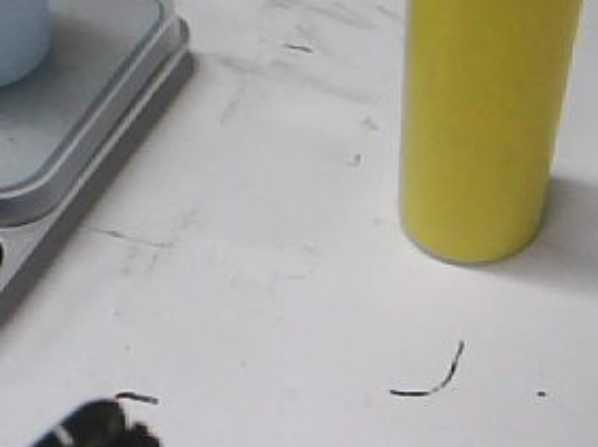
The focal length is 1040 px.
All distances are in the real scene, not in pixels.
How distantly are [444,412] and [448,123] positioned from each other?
106 mm

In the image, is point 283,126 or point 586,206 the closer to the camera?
point 586,206

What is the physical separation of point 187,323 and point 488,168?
13.1 centimetres

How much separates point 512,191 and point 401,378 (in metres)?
0.083

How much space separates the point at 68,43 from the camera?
0.475 metres

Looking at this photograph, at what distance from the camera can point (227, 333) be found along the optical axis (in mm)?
411

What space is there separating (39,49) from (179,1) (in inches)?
4.68

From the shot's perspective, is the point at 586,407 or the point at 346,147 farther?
the point at 346,147

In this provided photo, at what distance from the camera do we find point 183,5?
55.6cm

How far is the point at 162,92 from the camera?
0.501 meters

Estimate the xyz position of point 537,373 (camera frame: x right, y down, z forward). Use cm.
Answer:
(9.0, 5.7, 39.2)

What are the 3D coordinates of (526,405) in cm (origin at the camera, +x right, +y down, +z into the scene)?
(8.4, 6.8, 38.3)

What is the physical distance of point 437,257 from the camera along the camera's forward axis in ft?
1.412

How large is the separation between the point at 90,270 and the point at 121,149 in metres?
0.064

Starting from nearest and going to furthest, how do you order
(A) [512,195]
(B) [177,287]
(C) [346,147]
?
(A) [512,195] → (B) [177,287] → (C) [346,147]

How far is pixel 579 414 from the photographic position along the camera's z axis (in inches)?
14.90

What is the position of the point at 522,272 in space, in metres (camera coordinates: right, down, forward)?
(0.092, 0.020, 0.426)

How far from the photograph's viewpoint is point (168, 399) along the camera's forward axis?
393mm

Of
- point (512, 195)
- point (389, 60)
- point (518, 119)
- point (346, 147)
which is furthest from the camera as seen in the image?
point (389, 60)

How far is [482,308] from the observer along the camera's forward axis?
41.4cm

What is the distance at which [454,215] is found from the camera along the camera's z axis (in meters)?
0.410

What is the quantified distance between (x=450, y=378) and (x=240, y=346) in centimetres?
8.1
